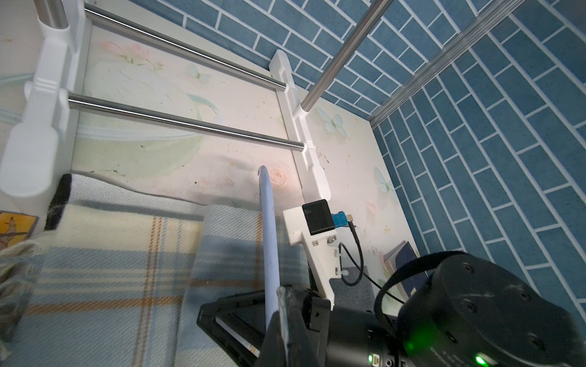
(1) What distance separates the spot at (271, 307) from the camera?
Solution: 0.160 meters
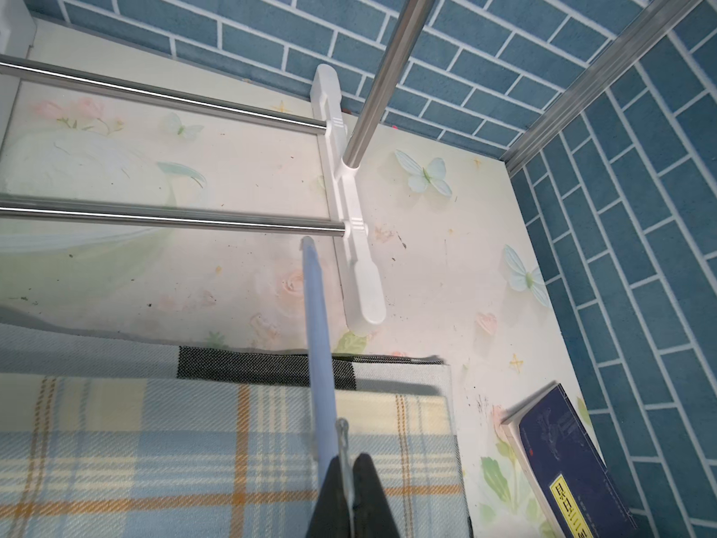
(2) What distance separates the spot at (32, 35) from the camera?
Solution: 0.357 meters
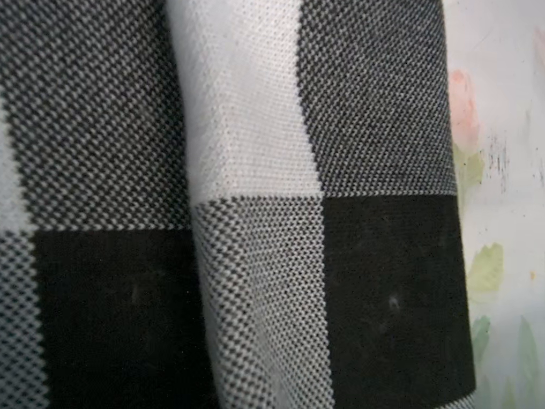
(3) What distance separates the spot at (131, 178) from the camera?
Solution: 0.093 meters
